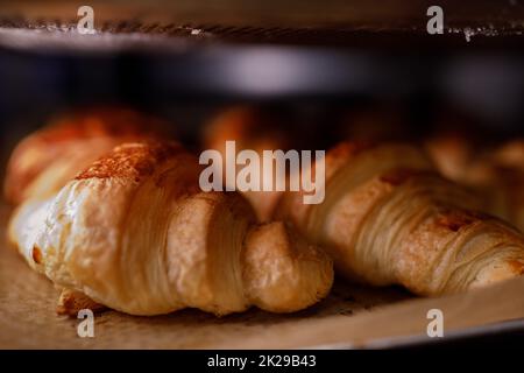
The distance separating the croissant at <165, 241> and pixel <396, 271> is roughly 4.2 inches.
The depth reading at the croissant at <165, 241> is 16.8 inches.
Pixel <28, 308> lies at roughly 17.6 inches from the camera.
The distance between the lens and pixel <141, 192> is 16.8 inches.
